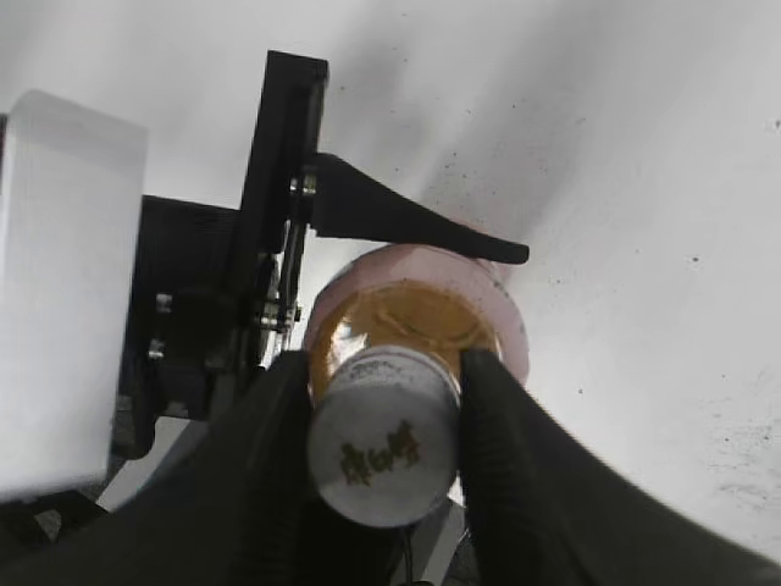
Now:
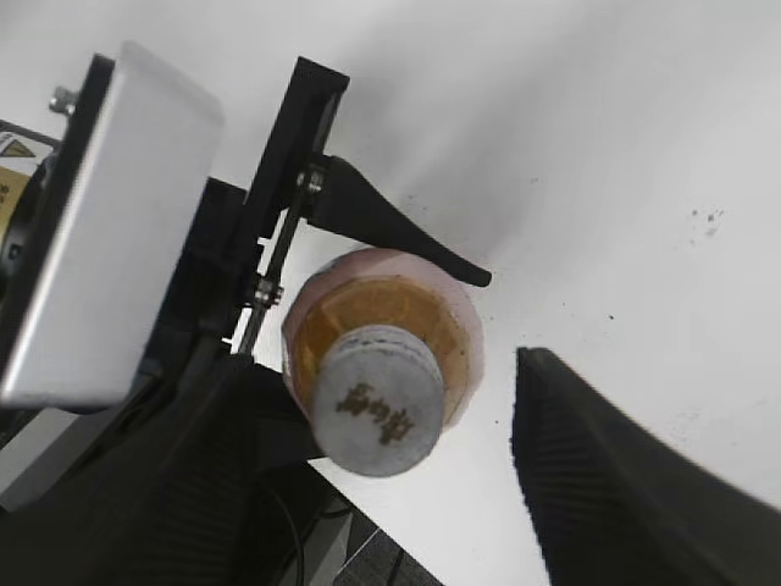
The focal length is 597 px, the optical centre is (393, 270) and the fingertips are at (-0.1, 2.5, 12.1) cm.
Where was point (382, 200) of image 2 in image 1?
[384, 193]
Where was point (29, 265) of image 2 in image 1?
out of view
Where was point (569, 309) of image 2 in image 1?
[646, 256]
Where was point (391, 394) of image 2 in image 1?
[386, 434]
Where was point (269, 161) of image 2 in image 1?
[255, 173]
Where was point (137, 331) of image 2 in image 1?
[99, 408]
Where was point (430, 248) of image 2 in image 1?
[450, 235]
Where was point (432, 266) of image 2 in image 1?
[452, 257]
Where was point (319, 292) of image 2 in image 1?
[325, 310]
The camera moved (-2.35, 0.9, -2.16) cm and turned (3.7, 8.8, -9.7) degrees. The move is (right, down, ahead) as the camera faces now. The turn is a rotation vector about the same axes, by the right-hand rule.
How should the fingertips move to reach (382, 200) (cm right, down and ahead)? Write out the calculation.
In image 1: (384, 193)
Lens distortion: small
With the camera's turn undone = (384, 193) rotated by (-3.7, -8.8, 9.7) degrees = (302, 223)
Disparity in x = 302 − 382 = -80 px
Pixels from centre = 302 − 393 = -91 px
Depth = (focal length × move right − pixels from centre × move ahead) ÷ disparity = (597 × (-2.35) − (-91) × (-2.16)) ÷ (-80) = (-1402.95 − 196.56) ÷ (-80) = -1599.51 ÷ (-80) = 20.0 cm
Right of the camera = (x − centre x) × depth ÷ focal length = (382 − 393) × 20.0 ÷ 597 = -0.4 cm
Down from the camera = (y − centre y) × depth ÷ focal length = (200 − 270) × 20.0 ÷ 597 = -2.3 cm
From the fingertips = (right, down, depth) − fingertips = (-0.4, -2.3, 20.0) − (-0.1, 2.5, 12.1) = (-0.3, -4.8, 7.9) cm
Would the fingertips close on that exact spot? no
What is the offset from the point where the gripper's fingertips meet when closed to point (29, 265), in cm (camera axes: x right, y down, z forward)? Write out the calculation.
In image 1: out of view, so can't triangulate
Depth ≈ 11.4 cm
Right of the camera = (x − centre x) × depth ÷ focal length = (29 − 393) × 11.4 ÷ 597 = -7.0 cm
Down from the camera = (y − centre y) × depth ÷ focal length = (265 − 270) × 11.4 ÷ 597 = -0.1 cm
From the fingertips = (right, down, depth) − fingertips = (-7.0, -0.1, 11.4) − (-0.1, 2.5, 12.1) = (-6.9, -2.6, -0.7) cm
Would the fingertips close on that exact spot? no
